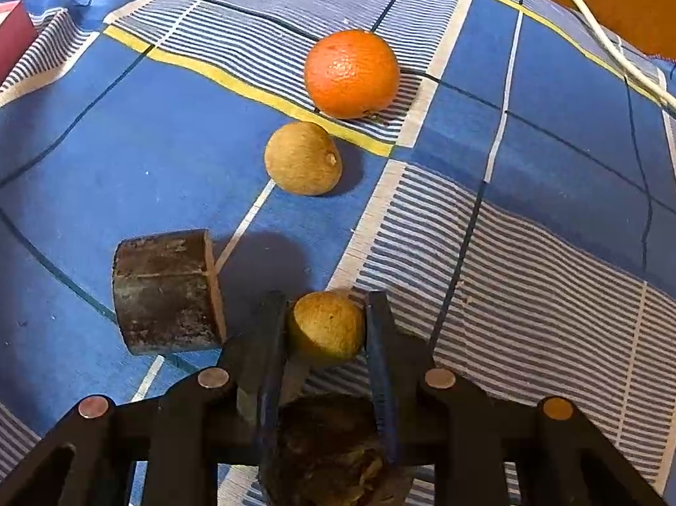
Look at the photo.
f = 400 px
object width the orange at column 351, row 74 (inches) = 1.5
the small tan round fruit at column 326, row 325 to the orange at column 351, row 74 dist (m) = 0.089
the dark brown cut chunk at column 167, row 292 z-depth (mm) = 91
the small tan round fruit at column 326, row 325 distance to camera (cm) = 10.6
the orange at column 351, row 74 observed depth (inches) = 5.6
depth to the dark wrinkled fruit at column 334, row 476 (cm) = 8.1
